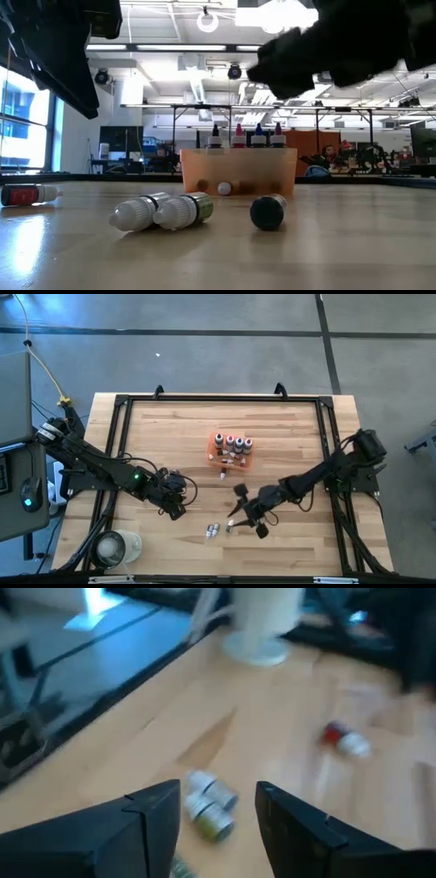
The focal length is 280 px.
From where the picture was taken, the white round cup seen at <264, 622> is about 37.5 centimeters away.
You point straight at the white round cup seen at <264, 622> after moving 8.2 centimeters to the right and 7.7 centimeters up.
The loose bottles seen at <211, 803> is located 10.7 centimeters from the end effector's fingertips.
